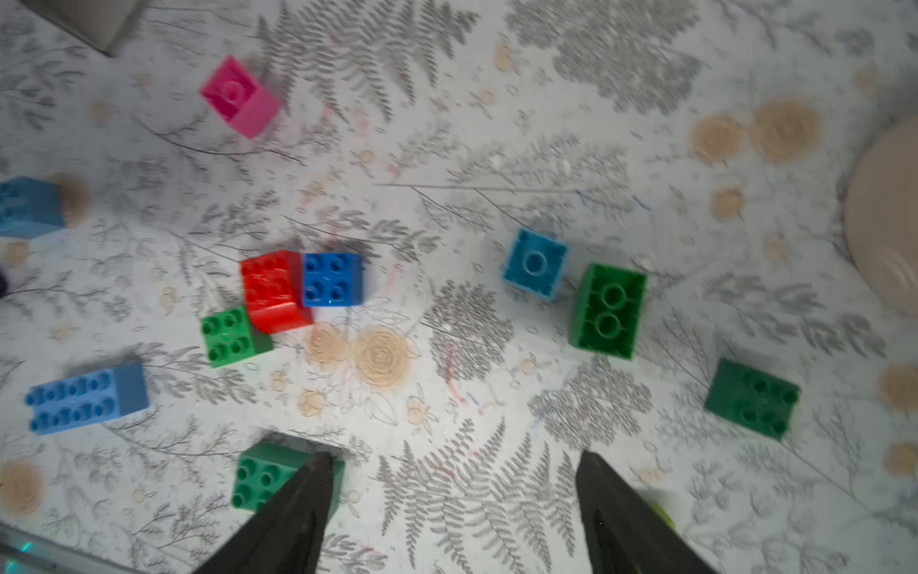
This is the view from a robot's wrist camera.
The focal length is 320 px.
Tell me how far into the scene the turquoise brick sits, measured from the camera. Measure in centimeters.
18.9 cm.
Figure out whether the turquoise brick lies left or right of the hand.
Right.
